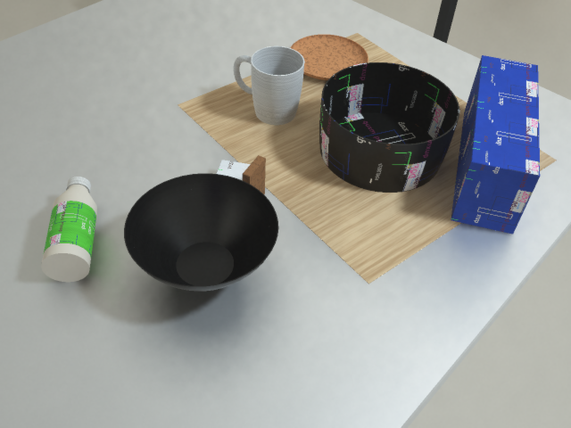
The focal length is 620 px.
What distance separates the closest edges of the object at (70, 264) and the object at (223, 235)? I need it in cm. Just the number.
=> 5.8
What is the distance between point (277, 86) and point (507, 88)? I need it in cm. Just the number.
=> 33.0
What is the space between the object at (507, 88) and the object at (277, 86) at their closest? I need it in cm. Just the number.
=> 25.4
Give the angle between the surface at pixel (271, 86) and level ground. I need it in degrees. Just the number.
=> 89
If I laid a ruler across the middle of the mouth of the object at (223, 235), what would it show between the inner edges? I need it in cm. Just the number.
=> 17.7
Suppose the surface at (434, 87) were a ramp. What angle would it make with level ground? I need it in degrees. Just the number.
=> 89
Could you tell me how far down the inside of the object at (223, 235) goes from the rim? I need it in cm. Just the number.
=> 7.1
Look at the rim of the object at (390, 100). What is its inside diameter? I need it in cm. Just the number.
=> 19.1
